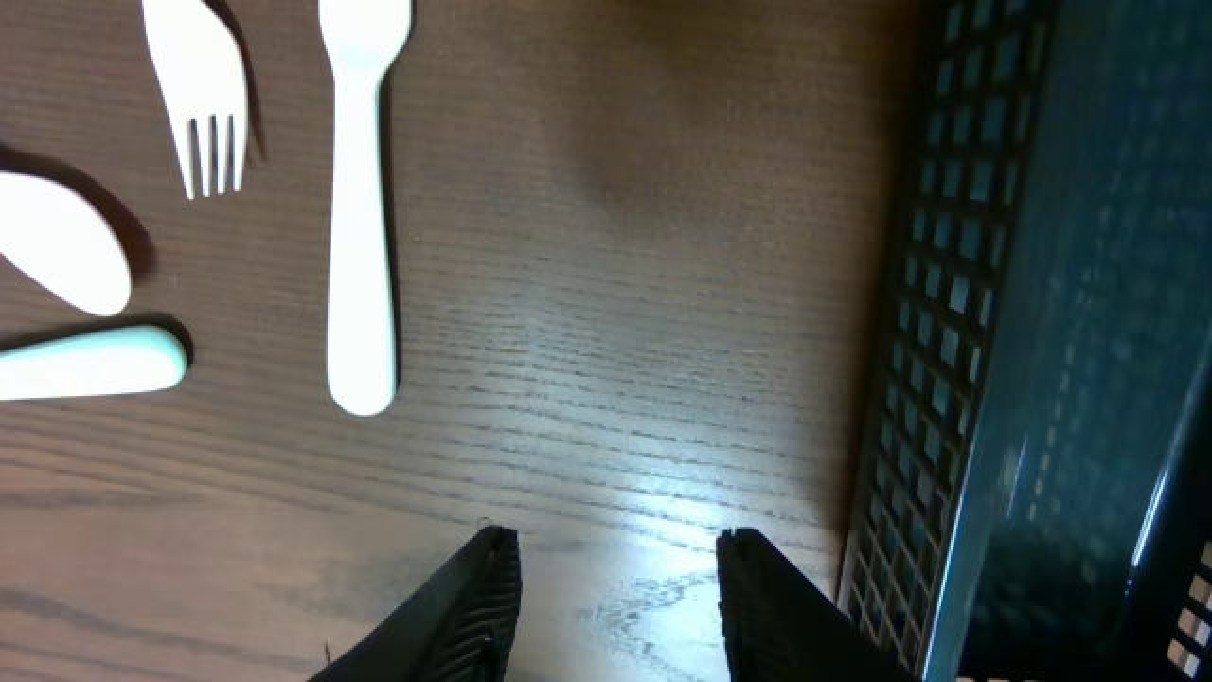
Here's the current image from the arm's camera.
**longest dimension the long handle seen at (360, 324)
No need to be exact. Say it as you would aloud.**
ten centimetres

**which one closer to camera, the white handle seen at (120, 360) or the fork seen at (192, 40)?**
the fork

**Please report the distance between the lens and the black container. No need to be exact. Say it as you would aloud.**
twenty-one centimetres

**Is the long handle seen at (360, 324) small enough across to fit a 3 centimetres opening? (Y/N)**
Y

